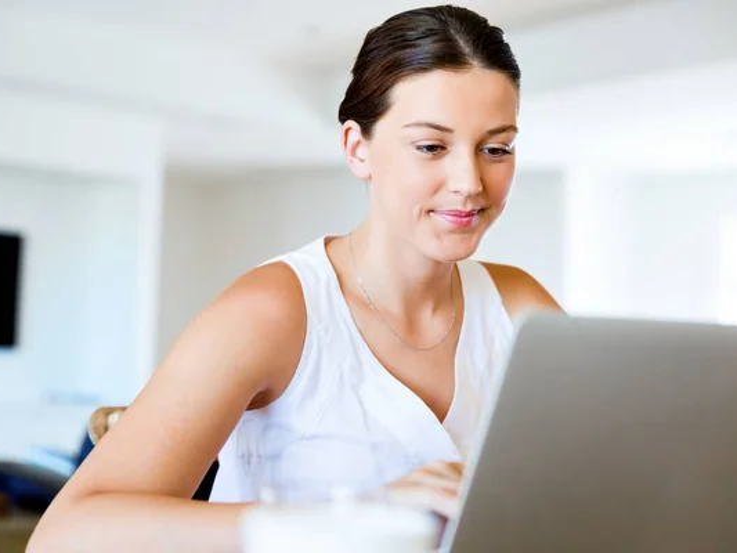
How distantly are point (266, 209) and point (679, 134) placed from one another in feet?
12.4

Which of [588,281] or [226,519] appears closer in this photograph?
[226,519]

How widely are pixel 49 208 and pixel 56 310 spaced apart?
0.66 meters

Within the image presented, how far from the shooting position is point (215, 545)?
782 millimetres

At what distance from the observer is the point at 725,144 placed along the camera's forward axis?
7767 millimetres

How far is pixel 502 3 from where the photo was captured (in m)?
6.06

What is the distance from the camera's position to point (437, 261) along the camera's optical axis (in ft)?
4.50

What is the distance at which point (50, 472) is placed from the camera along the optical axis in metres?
3.64

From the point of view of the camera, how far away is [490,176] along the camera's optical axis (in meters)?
1.20

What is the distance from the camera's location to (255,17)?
6338 mm

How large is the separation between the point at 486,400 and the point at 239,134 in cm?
671

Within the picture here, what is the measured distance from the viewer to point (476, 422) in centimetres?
134

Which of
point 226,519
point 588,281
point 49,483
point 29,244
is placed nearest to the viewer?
point 226,519

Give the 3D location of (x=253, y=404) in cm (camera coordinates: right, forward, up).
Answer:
(-13, 127, -15)

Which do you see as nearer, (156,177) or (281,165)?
(156,177)

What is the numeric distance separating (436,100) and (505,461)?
675 millimetres

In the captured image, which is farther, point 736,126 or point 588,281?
point 588,281

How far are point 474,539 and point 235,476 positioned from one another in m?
0.71

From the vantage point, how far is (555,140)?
7803mm

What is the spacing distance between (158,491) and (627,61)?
5.61 meters

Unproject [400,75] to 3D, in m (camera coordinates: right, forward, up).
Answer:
(0.04, 1.25, 0.23)

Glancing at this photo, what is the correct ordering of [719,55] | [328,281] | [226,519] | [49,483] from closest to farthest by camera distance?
[226,519], [328,281], [49,483], [719,55]

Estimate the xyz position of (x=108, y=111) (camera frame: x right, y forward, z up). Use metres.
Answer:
(-1.67, 7.04, 1.06)
